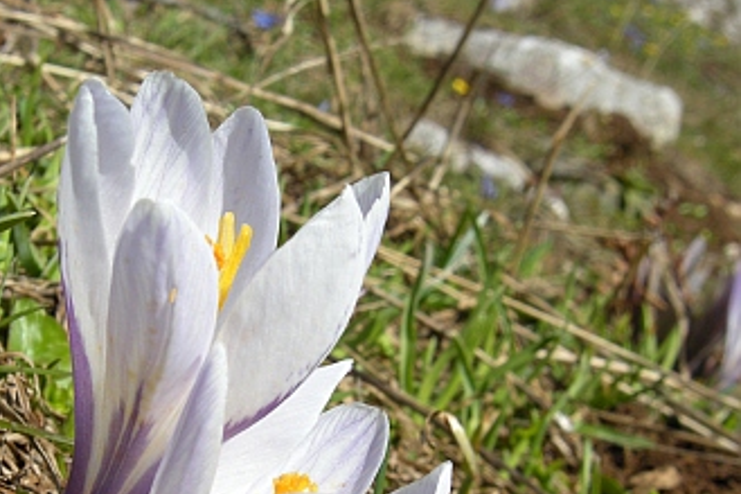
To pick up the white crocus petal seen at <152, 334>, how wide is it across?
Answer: 14 millimeters
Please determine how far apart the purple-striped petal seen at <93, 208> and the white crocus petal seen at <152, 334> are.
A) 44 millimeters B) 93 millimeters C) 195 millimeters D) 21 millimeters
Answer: D
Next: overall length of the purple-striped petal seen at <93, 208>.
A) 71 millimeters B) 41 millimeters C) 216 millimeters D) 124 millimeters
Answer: B
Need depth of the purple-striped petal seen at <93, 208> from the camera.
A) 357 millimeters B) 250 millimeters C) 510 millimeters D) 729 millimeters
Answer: B
